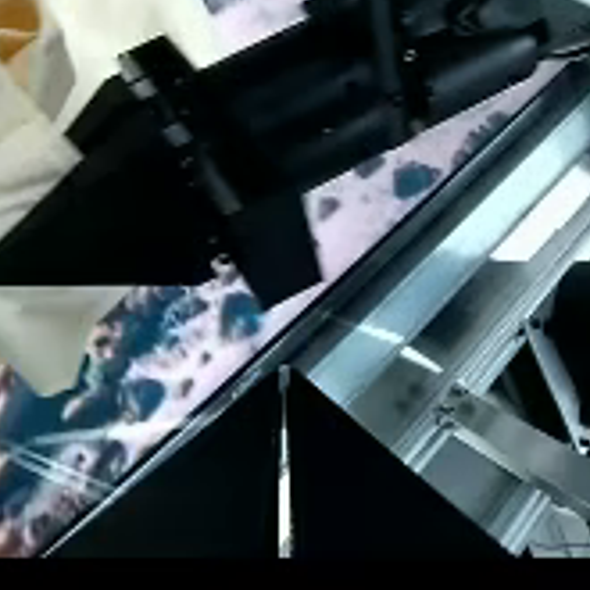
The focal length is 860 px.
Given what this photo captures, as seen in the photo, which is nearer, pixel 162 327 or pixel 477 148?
pixel 162 327

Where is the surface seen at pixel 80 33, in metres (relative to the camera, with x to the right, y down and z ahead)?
(-0.115, -0.140, 0.456)

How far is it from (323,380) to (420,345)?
0.326ft

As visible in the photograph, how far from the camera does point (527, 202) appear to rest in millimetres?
730

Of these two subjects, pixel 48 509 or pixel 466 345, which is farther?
pixel 466 345

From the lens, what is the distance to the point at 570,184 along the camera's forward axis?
772 mm

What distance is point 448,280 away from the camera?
66.5 centimetres

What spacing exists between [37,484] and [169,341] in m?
0.112

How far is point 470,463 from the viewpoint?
67.2 centimetres

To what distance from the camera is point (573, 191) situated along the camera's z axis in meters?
0.778

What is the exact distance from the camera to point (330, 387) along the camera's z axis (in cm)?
58.8

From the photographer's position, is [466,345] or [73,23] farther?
[466,345]

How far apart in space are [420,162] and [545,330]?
179mm

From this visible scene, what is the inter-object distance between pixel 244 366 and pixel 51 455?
13.9cm

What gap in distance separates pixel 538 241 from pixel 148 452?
0.401 m

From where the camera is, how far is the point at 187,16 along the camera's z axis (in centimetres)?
49.8

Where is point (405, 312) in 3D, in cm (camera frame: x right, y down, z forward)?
(8.1, 1.3, 63.4)

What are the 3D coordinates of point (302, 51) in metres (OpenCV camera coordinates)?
(0.002, -0.071, 0.250)

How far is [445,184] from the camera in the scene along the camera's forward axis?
0.686 m

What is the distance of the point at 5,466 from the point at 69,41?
229mm

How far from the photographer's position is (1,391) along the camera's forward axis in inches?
17.82
